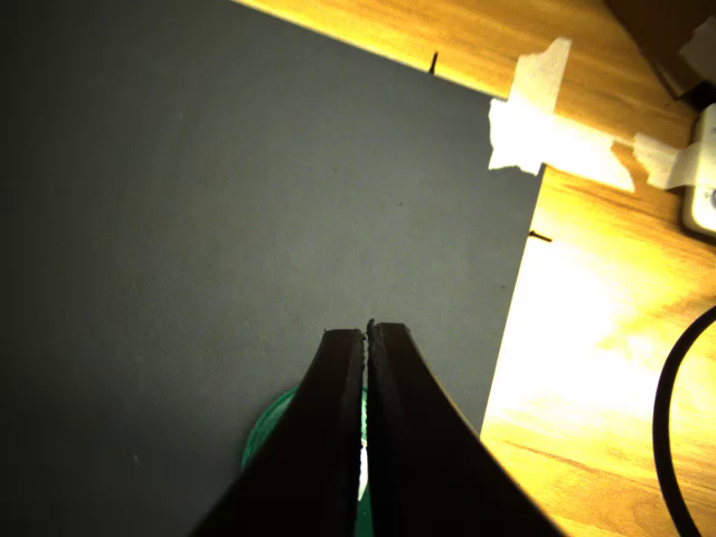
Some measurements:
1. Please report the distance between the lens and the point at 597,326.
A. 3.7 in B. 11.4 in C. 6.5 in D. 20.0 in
B. 11.4 in
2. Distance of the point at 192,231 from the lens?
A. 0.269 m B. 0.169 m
A. 0.269 m
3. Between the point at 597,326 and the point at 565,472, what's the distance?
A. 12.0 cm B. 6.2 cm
B. 6.2 cm
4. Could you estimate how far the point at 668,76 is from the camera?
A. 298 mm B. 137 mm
A. 298 mm
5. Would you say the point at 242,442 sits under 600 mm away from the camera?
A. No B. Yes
B. Yes
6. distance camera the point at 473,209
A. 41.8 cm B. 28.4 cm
B. 28.4 cm
